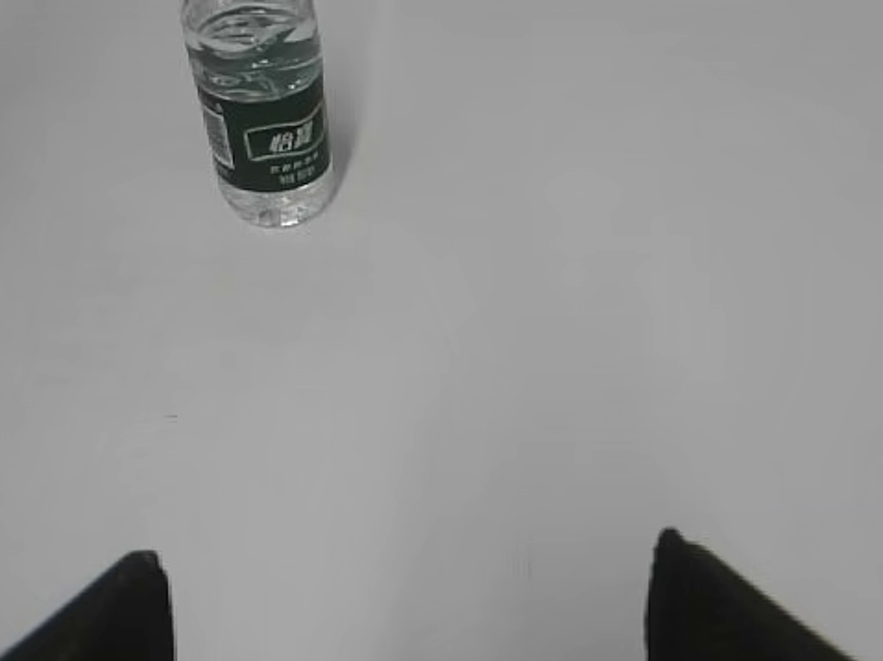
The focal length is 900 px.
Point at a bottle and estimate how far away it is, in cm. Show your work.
Pixel: (261, 109)
Endpoints: (204, 118), (325, 103)
Apparent size = sqrt((325 - 204)**2 + (118 - 103)**2) = 122 px
Physical size ~ 5.7 cm
Depth = focal length * physical size / apparent size = 900 * 5.7 / 122 = 42.0 cm
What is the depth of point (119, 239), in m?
0.471
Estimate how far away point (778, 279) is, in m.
0.460
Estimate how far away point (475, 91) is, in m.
0.548
